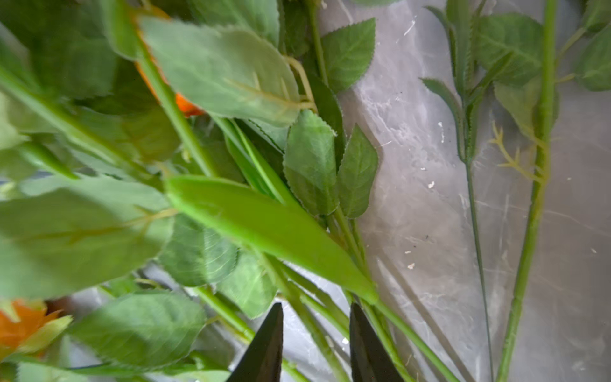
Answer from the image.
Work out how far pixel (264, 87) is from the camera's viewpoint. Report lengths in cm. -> 8.2 centimeters.
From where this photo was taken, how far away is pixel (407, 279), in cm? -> Depth: 14.8 centimeters.
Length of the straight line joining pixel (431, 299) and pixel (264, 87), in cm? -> I get 16.1 centimeters.
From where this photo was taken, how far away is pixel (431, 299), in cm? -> The depth is 14.8 centimeters.
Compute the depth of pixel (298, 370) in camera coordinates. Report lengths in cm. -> Depth: 16.1 centimeters.
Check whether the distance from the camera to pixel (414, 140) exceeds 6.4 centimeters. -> Yes
